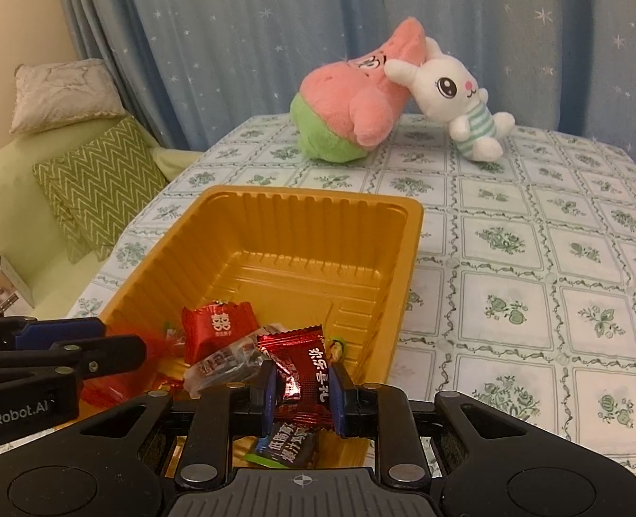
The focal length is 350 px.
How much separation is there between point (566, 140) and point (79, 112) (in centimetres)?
136.8

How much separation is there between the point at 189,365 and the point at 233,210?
0.164 m

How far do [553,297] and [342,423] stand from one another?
0.879ft

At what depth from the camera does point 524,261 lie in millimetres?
299

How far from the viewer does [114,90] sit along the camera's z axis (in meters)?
1.040

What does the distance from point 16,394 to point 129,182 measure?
3.714 ft

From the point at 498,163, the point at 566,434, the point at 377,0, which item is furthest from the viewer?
the point at 377,0

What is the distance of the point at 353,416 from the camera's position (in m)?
0.091

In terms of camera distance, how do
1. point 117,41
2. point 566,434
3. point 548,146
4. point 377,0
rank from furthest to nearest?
point 117,41 > point 377,0 > point 548,146 > point 566,434

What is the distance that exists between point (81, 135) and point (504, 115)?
1.225 m

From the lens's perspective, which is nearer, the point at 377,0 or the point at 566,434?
the point at 566,434

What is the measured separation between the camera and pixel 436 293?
291mm

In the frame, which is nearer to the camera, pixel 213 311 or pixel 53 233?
pixel 213 311

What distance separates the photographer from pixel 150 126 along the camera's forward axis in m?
1.201

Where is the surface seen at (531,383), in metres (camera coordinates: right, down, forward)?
(0.157, 0.087, 0.213)

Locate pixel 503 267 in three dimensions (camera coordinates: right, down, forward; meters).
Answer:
(0.172, 0.005, 0.298)

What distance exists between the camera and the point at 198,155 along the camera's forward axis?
41.90 inches

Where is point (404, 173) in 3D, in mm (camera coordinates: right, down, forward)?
(112, -111, 444)

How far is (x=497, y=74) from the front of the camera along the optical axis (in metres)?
0.566

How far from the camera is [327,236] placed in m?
0.323

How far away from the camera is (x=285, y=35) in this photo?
75.3cm

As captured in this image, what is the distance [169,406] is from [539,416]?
23.5 centimetres

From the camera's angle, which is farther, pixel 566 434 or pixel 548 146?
pixel 548 146
